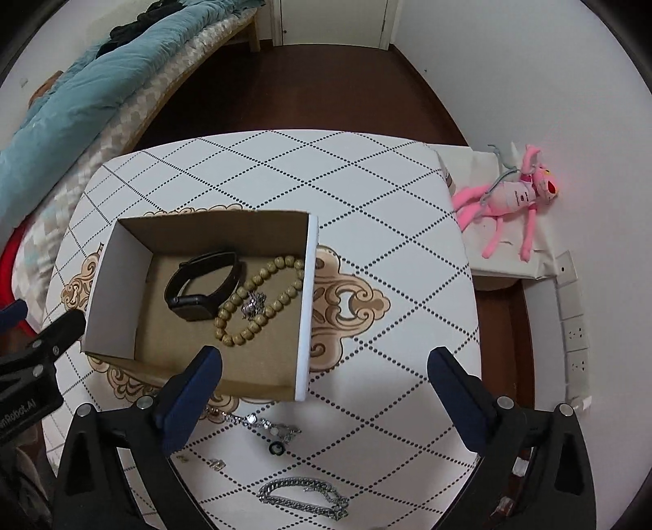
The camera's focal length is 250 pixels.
**Question:** What's the camera depth reading for the black wristband at 203,285 in inches? Just the number.
**Answer:** 8.5

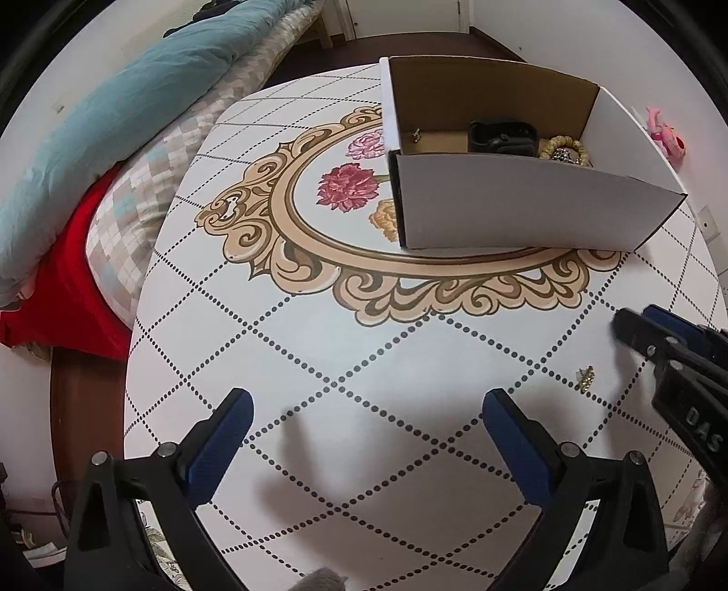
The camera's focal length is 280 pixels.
**Question:** What's the camera depth reading for the small gold earring at 585,378 in inches? Just the number.
**Answer:** 4.5

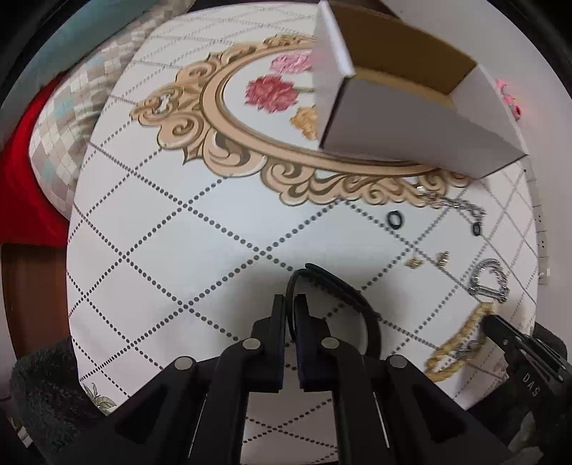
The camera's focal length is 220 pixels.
**Question:** What's the camera depth reading for the open white cardboard box at 411,118 in inches? Just the number.
**Answer:** 3.9

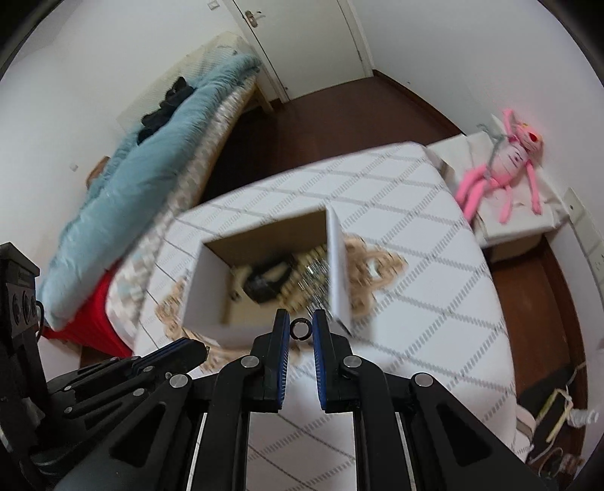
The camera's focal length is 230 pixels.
**Question:** What's the camera depth reading for point 294,60 in inches? Just the number.
**Answer:** 59.8

